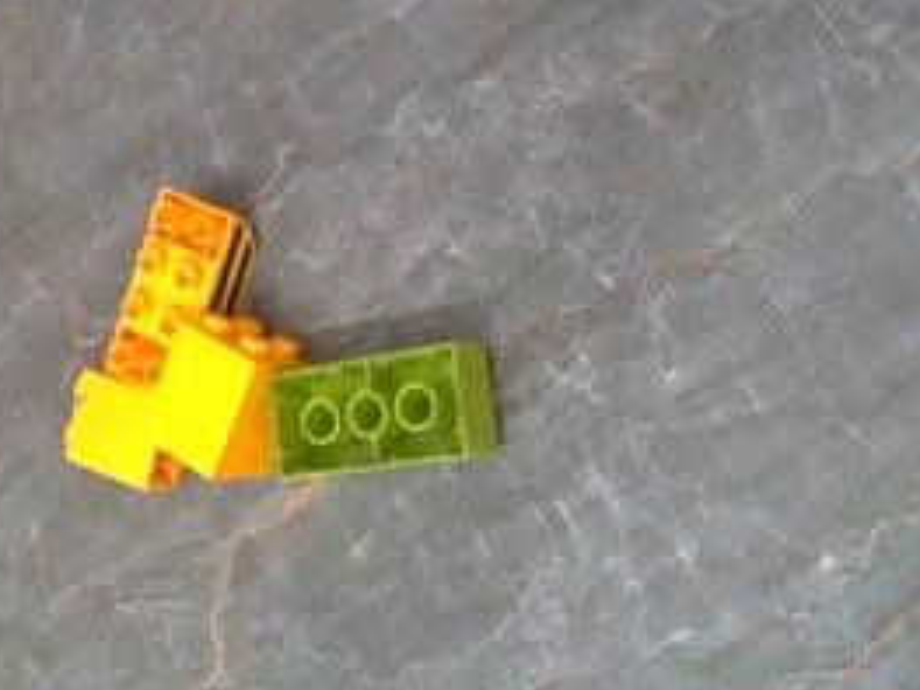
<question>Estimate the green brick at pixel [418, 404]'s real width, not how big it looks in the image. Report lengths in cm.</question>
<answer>That'd be about 3.1 centimeters.</answer>
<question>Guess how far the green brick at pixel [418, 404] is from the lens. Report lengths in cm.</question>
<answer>Looks like 38.8 centimeters.</answer>
